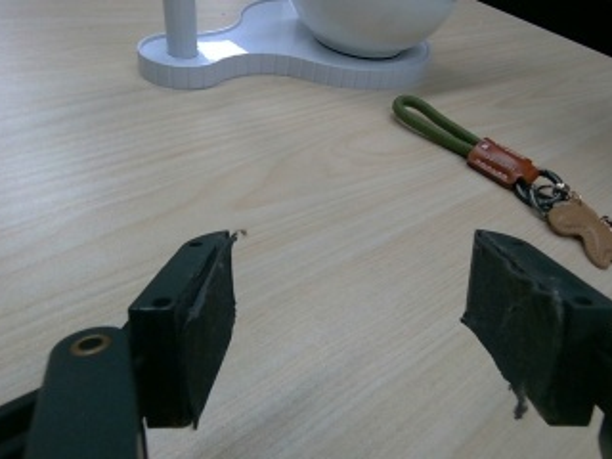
* **camera depth of the tan animal charm at (x=599, y=238) (cm):** 21.2
* **Distance (the tan animal charm at (x=599, y=238), pixel (x=446, y=207)) (cm):** 8.1
* **extra camera distance pixel (x=109, y=75) compared to pixel (x=502, y=396) (cm):** 12.4
